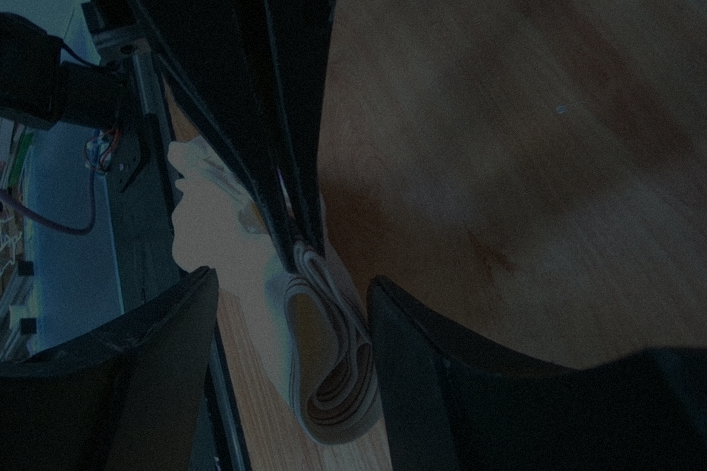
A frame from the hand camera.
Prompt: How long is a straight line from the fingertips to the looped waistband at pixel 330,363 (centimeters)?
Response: Something like 3.1cm.

